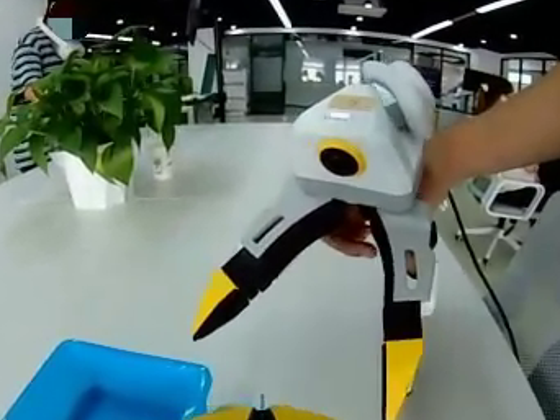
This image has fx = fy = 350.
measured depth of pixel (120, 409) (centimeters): 21.0
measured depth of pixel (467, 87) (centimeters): 443.9
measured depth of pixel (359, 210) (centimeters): 23.3
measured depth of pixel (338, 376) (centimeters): 25.7
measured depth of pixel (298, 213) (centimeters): 23.4
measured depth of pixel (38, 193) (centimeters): 73.5
